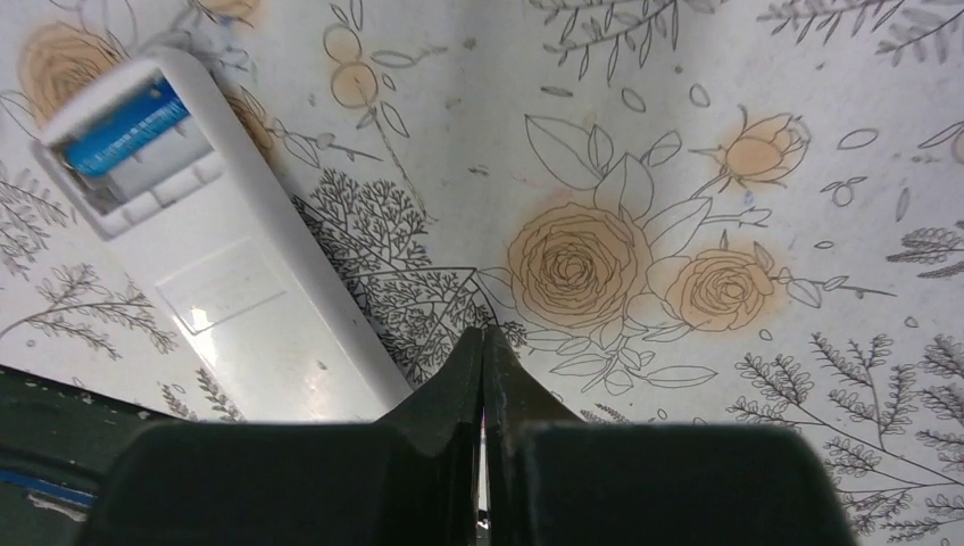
Prompt: what's the forward distance to the blue battery from the fingertips along the approach axis
Roughly is fine. Don't use digits.
Response: three centimetres

Prompt: Compared with the jaws, is the blue battery on the left or the right?
Response: left

